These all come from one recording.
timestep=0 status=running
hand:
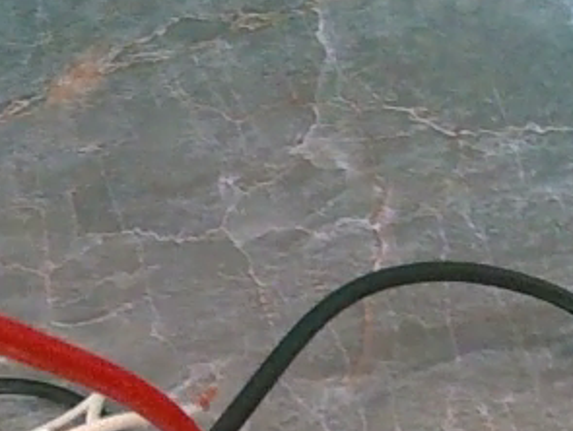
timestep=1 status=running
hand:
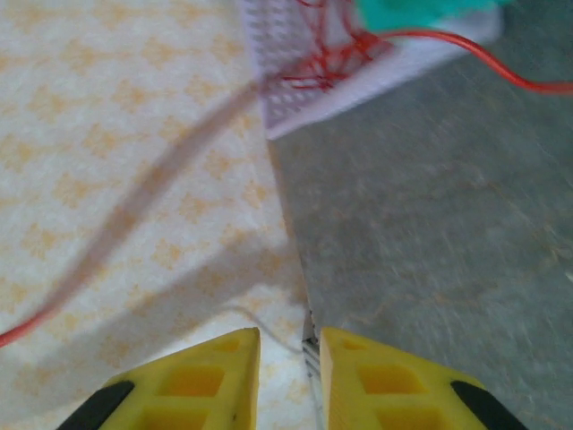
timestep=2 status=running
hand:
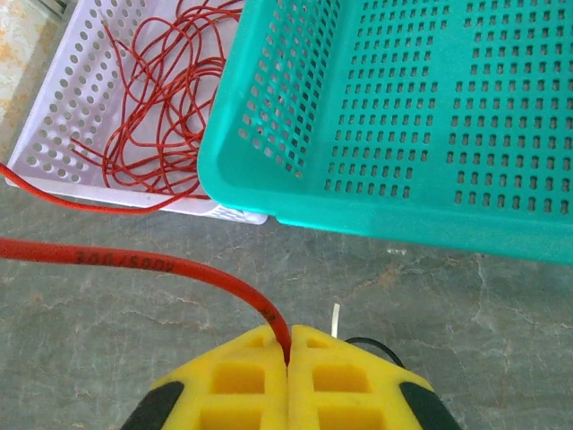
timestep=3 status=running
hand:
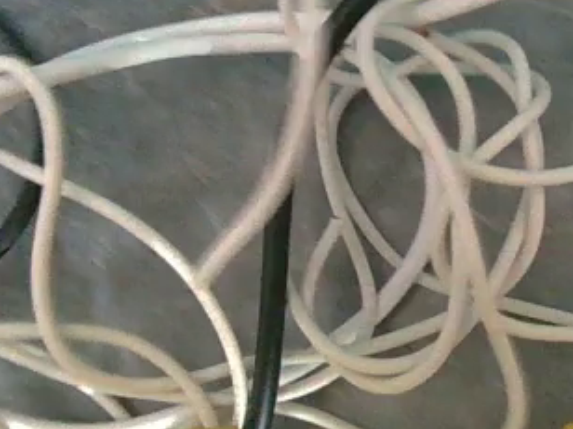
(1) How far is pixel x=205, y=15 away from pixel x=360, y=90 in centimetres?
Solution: 3.0 cm
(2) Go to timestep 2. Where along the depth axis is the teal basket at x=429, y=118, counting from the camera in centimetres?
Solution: 27.7 cm
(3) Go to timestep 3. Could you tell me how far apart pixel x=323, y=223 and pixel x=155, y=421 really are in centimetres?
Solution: 3.8 cm
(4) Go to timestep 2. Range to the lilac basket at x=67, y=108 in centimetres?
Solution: 36.4 cm
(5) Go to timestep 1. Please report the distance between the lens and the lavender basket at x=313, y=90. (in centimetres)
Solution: 41.3 cm
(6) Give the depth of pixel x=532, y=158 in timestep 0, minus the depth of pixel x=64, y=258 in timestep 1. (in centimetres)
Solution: -41.8 cm
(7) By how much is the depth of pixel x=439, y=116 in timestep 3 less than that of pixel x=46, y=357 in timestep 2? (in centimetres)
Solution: 24.7 cm
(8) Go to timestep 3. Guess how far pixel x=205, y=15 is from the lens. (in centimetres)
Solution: 12.2 cm
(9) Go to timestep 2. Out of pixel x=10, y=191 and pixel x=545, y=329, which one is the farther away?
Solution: pixel x=10, y=191
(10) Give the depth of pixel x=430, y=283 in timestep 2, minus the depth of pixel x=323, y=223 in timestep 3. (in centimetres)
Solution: 13.4 cm
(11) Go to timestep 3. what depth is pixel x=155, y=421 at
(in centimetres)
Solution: 11.2 cm
